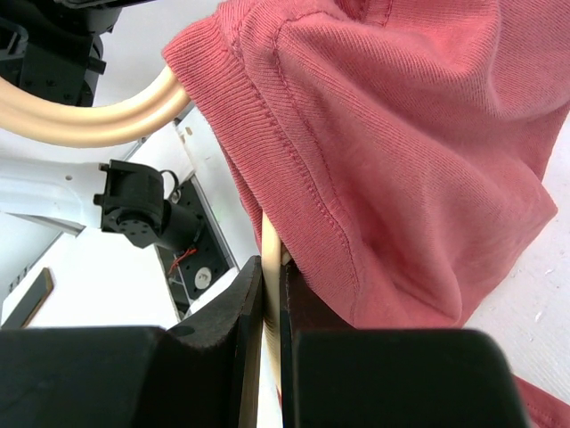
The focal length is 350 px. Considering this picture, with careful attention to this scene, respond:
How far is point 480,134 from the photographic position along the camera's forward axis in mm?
124

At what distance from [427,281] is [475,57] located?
0.091m

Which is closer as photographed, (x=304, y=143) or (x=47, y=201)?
(x=304, y=143)

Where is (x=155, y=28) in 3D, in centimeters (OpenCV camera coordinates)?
(-22.4, -32.2, 59.6)

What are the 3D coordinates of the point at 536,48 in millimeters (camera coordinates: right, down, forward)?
(83, -56, 116)

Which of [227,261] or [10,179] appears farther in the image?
[227,261]

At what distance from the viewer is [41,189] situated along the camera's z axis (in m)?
0.365

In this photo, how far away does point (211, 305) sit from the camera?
0.092 meters

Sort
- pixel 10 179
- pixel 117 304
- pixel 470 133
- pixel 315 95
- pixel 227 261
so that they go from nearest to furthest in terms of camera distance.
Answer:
pixel 315 95 → pixel 470 133 → pixel 10 179 → pixel 227 261 → pixel 117 304

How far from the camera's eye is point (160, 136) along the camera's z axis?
68.8cm

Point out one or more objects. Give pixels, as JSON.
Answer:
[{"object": "hanger", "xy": [89, 125]}]

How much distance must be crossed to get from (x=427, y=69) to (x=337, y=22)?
1.14 inches

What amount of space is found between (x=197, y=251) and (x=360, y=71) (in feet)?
1.431

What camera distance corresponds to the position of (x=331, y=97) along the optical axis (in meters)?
0.096

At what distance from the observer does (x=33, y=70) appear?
9.37 inches

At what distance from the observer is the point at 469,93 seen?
0.344ft

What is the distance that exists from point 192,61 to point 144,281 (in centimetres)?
52.0

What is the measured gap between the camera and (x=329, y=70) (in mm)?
93
